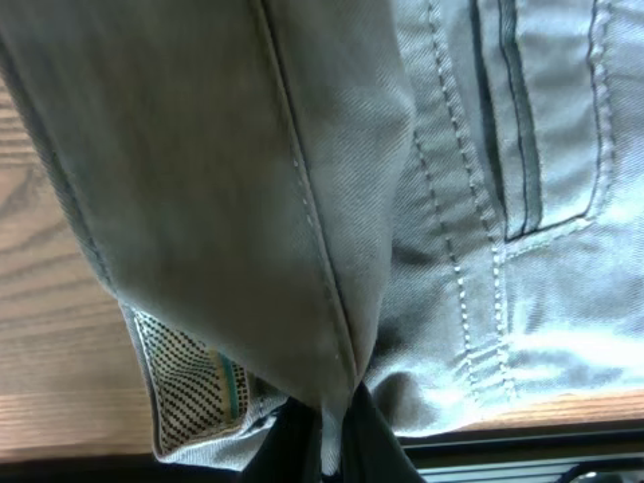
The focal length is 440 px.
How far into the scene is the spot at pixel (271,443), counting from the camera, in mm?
About 64 millimeters.
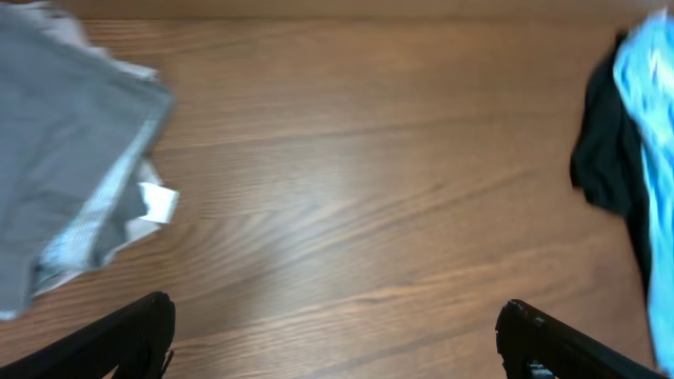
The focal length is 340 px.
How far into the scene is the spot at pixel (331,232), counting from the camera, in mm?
About 428 millimeters.
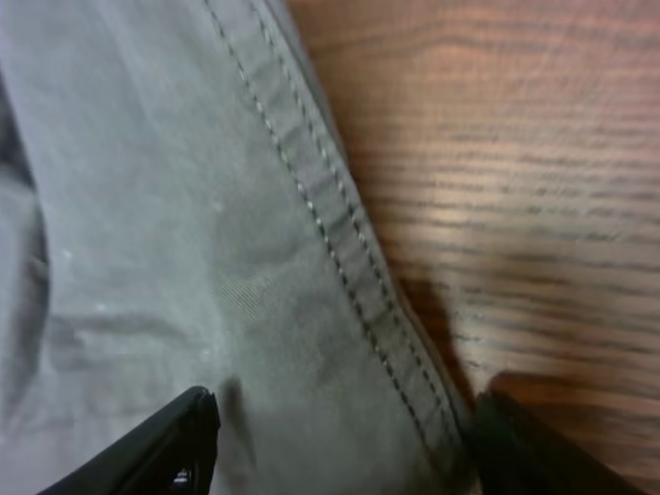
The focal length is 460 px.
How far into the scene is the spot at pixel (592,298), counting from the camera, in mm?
About 99 millimeters.
